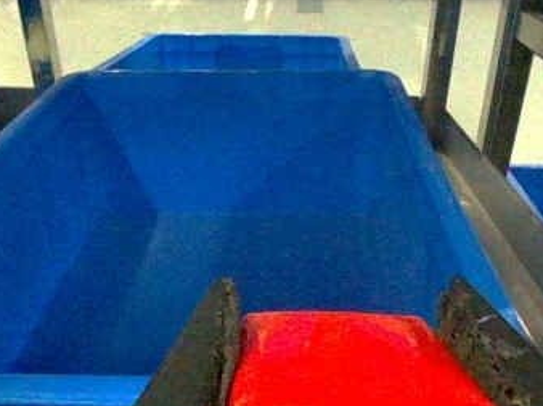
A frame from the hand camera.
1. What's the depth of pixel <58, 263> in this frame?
57.9 cm.
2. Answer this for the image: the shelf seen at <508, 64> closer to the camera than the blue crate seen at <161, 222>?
No.
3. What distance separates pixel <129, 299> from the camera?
58.4 cm.
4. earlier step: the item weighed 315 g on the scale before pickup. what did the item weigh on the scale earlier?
it weighed 315 g.
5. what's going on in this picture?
a gripper with dark textured fingers is at a smooth red object in front of an empty blue bin, with metal posts and another blue bin behind.
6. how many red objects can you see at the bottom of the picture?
there is one red object.
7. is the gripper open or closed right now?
open, fingers apart around something red
